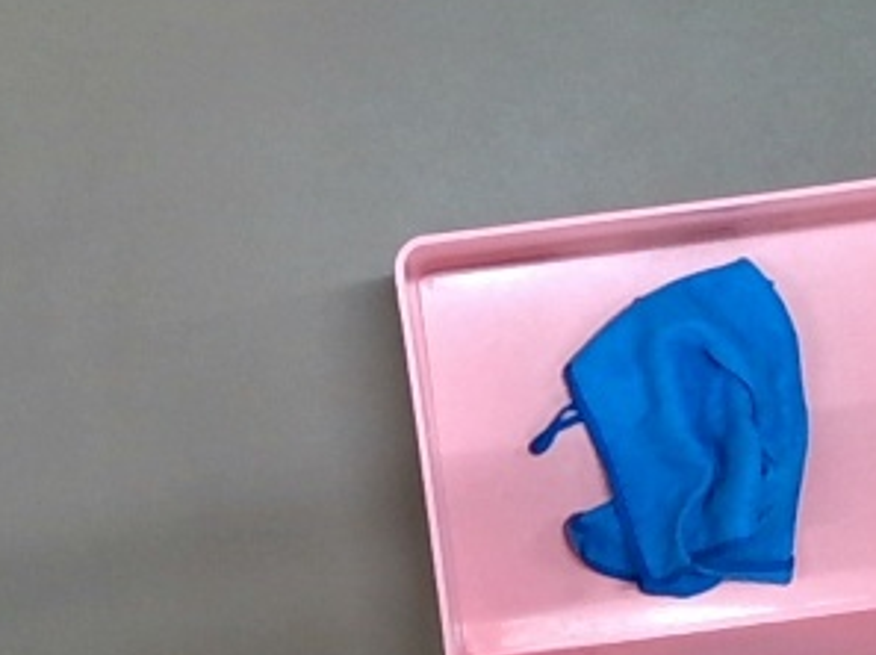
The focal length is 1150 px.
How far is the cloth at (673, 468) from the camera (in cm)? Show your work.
Actual size ≈ 16.0 cm
Endpoints: (651, 293), (690, 594)
Apparent size = √((690 - 651)² + (594 - 293)²) = 304 px
Depth = focal length × actual size / apparent size = 1150 × 16.0 / 304 = 60.5 cm
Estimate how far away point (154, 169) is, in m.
0.599
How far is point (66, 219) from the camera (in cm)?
60.4
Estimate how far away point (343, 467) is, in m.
0.623
